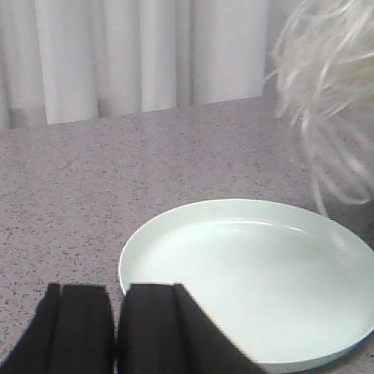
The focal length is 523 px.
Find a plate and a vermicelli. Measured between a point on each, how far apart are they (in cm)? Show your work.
Plate: at (256, 288), depth: about 37.8 cm
Vermicelli: at (358, 52), depth: about 26.7 cm
Offset in the image plane: about 14.0 cm
Depth offset = 37.8 - 26.7 = 11.1 cm
Total distance = sqrt(offset in the image plane^2 + depth offset^2) = sqrt(14.0^2 + 11.1^2) = 17.9 cm
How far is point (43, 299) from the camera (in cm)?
10.6
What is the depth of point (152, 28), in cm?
66.3
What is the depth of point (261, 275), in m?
0.390
